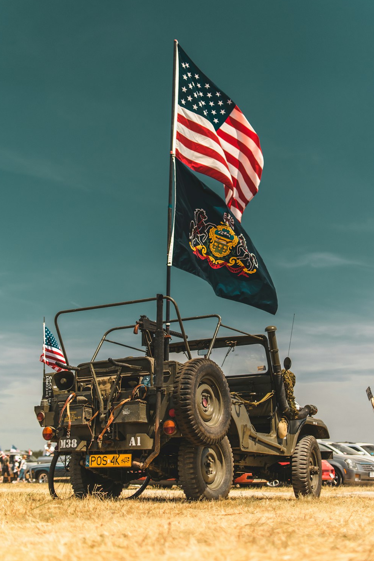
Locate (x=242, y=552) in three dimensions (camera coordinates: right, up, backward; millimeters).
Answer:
(348, -1692, -3774)

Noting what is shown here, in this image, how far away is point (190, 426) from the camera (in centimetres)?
741

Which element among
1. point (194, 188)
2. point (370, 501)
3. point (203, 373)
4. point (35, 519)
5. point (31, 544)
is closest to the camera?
point (31, 544)

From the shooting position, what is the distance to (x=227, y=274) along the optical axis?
11.7 metres

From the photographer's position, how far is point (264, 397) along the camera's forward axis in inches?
390

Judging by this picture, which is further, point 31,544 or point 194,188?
point 194,188

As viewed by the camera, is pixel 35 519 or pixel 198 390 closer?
pixel 35 519

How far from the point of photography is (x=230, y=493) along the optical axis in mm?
13680

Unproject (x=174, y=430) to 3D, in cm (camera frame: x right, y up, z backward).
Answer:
(-15, -185, -746)

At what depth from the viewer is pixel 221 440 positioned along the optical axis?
842 centimetres

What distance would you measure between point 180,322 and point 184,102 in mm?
5954

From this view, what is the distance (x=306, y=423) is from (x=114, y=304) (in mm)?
4316

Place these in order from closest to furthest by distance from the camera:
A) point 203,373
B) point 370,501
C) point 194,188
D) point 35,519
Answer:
point 35,519, point 203,373, point 370,501, point 194,188

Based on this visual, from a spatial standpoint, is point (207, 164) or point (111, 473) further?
point (207, 164)

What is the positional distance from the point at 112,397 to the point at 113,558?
4237 mm

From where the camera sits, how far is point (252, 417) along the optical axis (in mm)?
10020

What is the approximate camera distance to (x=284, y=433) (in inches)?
391

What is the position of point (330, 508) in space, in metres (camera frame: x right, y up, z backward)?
(1.78, -2.85, -7.55)

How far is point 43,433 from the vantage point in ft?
27.2

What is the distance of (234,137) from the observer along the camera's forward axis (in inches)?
517

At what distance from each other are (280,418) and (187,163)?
515cm

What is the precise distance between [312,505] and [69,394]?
3.62 m

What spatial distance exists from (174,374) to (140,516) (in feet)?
7.09
